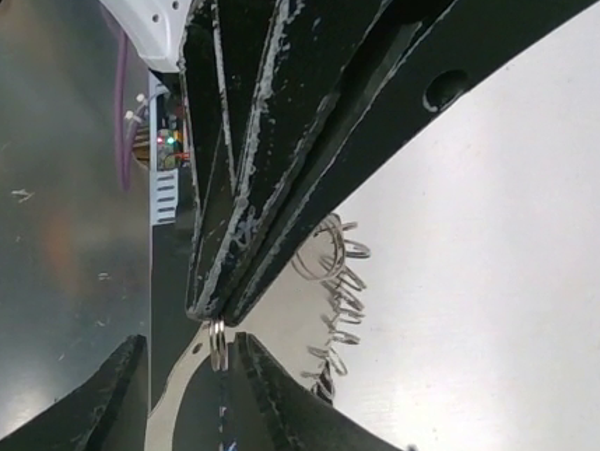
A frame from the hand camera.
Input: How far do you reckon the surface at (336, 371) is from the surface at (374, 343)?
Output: 1.6 inches
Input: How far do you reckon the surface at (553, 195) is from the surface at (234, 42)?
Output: 18.3 inches
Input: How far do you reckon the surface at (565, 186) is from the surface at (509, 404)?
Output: 7.5 inches
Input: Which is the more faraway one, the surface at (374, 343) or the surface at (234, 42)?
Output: the surface at (374, 343)
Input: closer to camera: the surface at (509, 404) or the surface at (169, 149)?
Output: the surface at (509, 404)
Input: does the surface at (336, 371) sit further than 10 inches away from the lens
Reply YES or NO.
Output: YES
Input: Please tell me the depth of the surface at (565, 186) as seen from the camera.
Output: 22.0 inches
